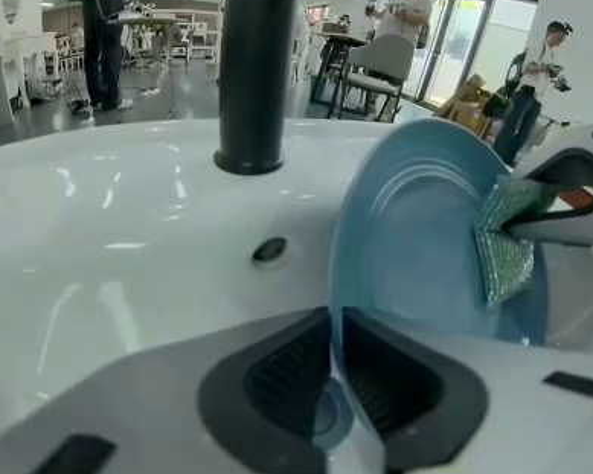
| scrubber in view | Yes. |
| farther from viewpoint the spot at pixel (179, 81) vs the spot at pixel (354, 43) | The spot at pixel (179, 81). |
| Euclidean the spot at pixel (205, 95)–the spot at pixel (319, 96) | 1207 mm. |
